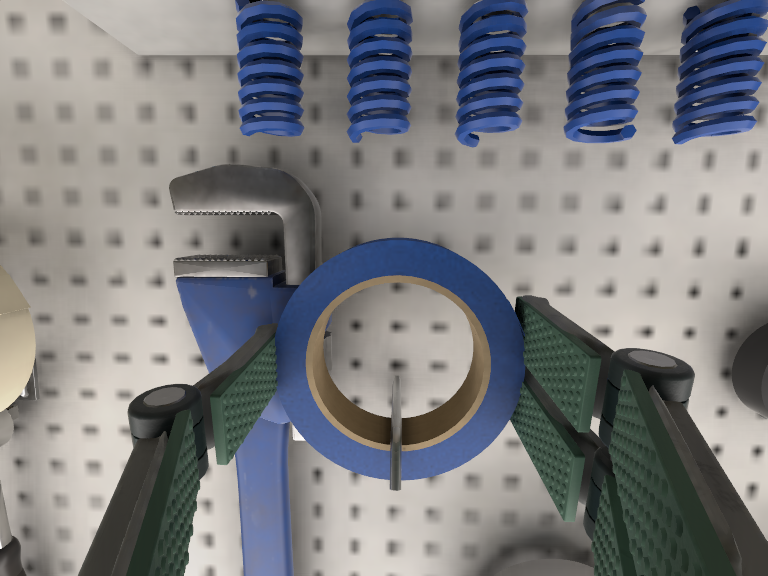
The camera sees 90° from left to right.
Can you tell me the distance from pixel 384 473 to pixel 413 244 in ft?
0.352

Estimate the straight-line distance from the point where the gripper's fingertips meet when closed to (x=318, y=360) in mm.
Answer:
40

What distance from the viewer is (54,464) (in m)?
0.262

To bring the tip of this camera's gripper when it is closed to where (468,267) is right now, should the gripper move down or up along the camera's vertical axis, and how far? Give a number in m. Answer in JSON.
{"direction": "up", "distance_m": 0.044}

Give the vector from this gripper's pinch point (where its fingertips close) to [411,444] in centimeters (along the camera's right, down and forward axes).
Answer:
(0.6, 3.6, 0.6)

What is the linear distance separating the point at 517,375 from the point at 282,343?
10.5cm

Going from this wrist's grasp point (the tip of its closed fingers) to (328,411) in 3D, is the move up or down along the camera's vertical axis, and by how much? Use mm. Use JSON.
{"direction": "down", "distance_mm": 21}

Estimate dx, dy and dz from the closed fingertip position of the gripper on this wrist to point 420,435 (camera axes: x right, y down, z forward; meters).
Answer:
(0.011, 0.034, 0.011)

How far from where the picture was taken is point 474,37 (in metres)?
0.166

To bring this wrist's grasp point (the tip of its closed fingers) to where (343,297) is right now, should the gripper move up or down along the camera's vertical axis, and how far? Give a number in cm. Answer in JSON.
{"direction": "up", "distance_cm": 3.2}

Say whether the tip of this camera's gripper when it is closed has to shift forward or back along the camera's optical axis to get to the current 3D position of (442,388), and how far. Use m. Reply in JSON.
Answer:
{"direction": "forward", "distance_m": 0.074}

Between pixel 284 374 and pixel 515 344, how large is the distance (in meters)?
0.103

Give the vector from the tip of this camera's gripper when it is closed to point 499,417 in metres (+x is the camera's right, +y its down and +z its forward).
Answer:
(0.046, 0.022, 0.002)

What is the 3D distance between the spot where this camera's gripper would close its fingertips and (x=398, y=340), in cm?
7.1

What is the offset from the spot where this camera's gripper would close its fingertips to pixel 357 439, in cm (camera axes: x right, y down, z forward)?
(-1.8, 3.4, 0.7)

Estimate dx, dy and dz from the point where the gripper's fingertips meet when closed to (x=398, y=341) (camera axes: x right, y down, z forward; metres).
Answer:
(0.003, -0.002, 0.071)

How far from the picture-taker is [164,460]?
9.3 centimetres

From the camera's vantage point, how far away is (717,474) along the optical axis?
7.5 cm

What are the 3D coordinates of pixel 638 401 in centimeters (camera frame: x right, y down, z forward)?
(5.9, 2.6, 9.0)

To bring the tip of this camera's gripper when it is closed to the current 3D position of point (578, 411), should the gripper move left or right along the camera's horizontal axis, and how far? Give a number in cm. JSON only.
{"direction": "right", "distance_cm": 5.4}
